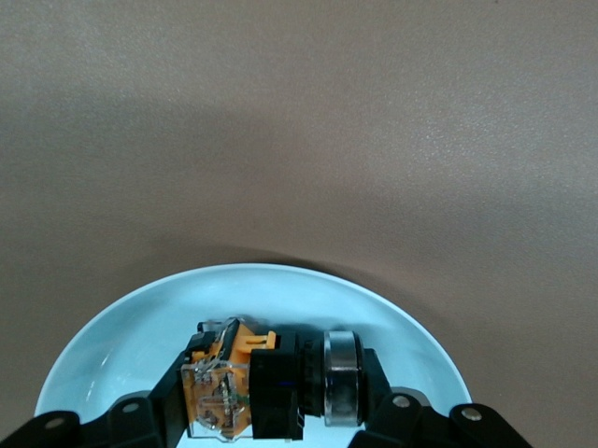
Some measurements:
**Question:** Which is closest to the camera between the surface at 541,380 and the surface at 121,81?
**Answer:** surface at 121,81

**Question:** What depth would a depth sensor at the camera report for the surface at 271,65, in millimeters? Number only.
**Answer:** 131

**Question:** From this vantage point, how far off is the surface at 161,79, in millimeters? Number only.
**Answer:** 132

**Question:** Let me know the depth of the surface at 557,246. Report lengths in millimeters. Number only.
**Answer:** 148

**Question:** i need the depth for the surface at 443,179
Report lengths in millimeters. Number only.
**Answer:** 142

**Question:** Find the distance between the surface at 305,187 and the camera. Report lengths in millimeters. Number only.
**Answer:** 142

